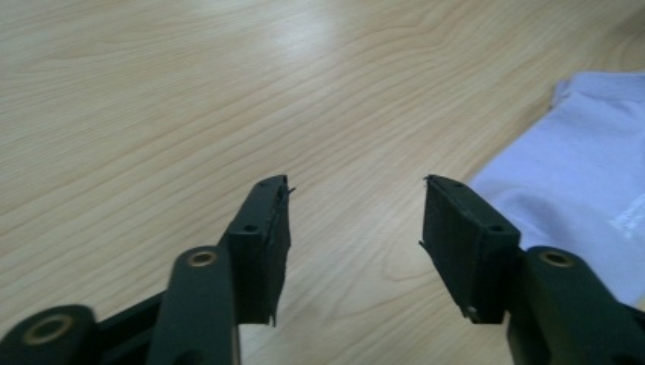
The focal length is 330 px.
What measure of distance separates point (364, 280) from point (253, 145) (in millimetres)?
93

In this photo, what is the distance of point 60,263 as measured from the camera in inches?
5.72

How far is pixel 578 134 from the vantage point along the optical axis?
18.4cm

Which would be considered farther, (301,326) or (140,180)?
(140,180)

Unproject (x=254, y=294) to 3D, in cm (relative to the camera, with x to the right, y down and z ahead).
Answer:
(-1.6, 2.5, 7.5)

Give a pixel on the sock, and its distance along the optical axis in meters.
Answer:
(578, 190), 0.165 meters

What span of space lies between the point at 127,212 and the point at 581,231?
0.215 m

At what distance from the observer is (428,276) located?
0.146 m

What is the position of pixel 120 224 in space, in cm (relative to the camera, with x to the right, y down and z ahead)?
(-9.6, 2.0, 15.5)

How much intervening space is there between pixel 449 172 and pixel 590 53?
0.519ft

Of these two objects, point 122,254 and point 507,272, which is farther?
point 122,254

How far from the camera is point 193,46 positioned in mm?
225

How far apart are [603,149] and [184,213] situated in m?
0.224

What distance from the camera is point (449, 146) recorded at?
0.184 metres

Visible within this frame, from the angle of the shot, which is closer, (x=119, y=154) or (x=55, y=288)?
(x=55, y=288)

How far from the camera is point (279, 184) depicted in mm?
96

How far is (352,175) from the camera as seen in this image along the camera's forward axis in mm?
173

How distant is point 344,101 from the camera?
20.1cm
